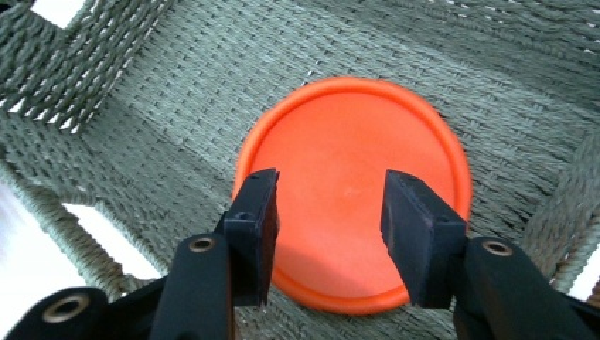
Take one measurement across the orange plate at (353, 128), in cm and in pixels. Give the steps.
Actual size ≈ 15.4 cm
Edge pixels: (278, 288), (414, 95)
Size in the image = √((414 − 278)² + (288 − 95)²) = 236 px
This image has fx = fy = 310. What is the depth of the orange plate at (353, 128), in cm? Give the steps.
Depth = focal length × actual size / size in the image = 310 × 15.4 / 236 = 20.2 cm
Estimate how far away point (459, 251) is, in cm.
7.1
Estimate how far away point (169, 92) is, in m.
0.297
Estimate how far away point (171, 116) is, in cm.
29.0
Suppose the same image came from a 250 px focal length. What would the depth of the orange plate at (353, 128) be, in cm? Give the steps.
Depth = focal length × actual size / size in the image = 250 × 15.4 / 236 = 16.3 cm
